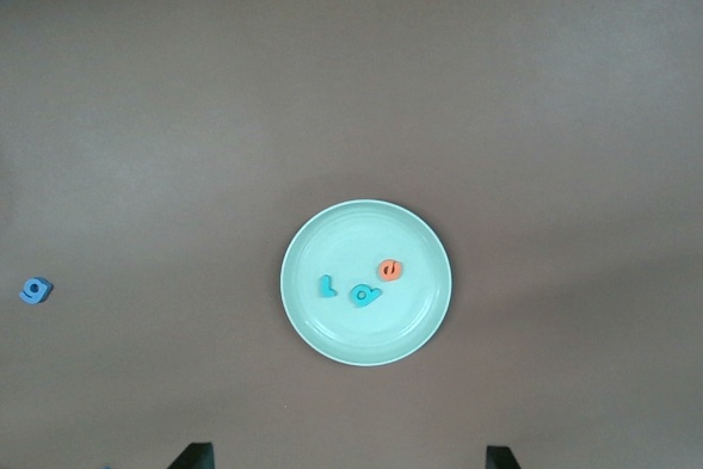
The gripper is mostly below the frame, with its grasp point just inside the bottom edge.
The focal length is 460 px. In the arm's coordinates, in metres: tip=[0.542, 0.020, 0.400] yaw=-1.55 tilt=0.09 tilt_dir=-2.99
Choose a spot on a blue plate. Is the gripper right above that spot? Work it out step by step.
Blue plate: pixel (364, 269)
Going straight down, the gripper lands at: (368, 269)
Offset right in the image ≈ -0.005 m
Offset up in the image ≈ 0.001 m
Image right, in the arm's axes = (cos(yaw), sin(yaw)) = (cos(-1.55), sin(-1.55)) = (0.021, -1.000)
Image up, in the arm's axes = (-sin(yaw), cos(yaw)) = (1.000, 0.021)
Move = offset right * image right + offset up * image up = -0.005 * (0.021, -1.000) + 0.001 * (1.000, 0.021) = (0.001, 0.005) m
Goal = tip + move = (0.542, 0.020) + (0.001, 0.005) = (0.543, 0.025) m
Distance to move = sqrt(0.001^2 + 0.005^2) = 0.005 m
Lined up (within 0.02 m)? 0.005 < 0.02, so yes
